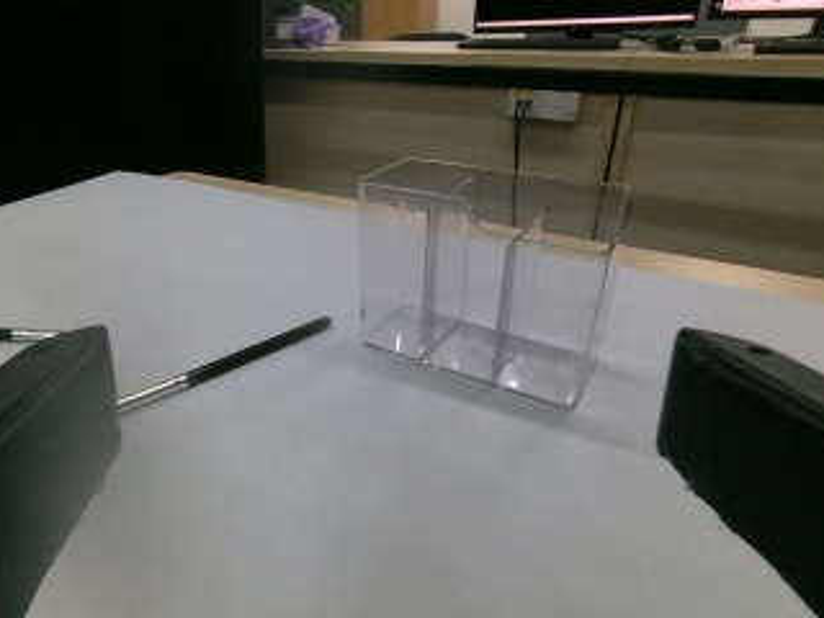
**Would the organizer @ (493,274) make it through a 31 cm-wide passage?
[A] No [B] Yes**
B

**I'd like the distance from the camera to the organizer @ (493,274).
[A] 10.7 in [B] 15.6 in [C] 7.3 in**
A

